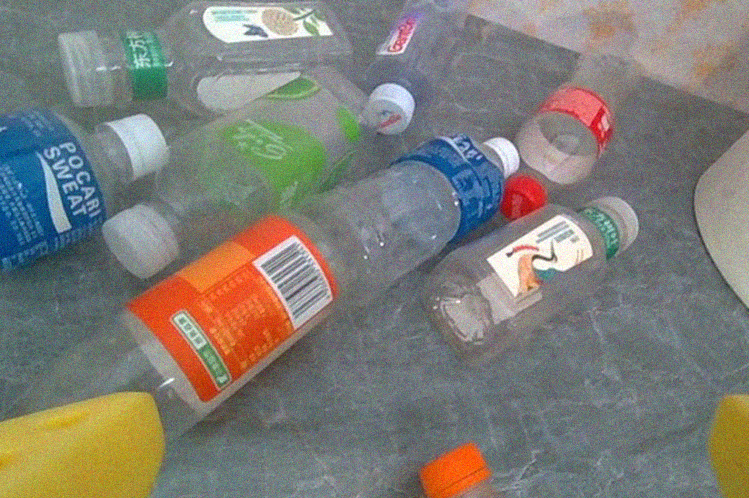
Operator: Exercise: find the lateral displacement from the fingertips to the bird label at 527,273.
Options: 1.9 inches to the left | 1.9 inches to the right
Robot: 1.9 inches to the right
